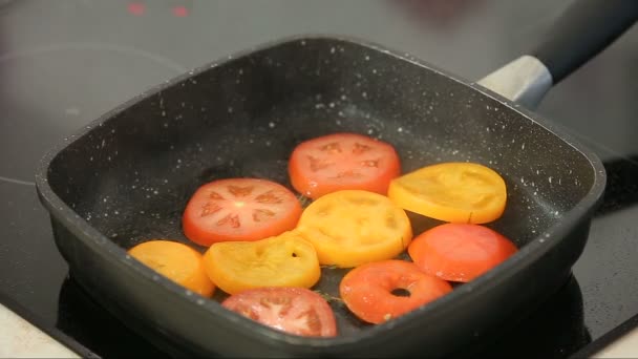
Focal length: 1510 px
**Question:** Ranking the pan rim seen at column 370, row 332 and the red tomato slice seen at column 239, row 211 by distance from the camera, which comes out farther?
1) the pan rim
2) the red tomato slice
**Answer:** 2) the red tomato slice

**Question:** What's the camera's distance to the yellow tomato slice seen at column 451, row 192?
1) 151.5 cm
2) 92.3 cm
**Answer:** 2) 92.3 cm

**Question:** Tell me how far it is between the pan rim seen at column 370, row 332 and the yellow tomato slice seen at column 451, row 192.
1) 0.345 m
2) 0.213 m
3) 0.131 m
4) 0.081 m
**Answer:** 2) 0.213 m

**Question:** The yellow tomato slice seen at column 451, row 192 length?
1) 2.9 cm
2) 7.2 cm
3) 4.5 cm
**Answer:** 2) 7.2 cm

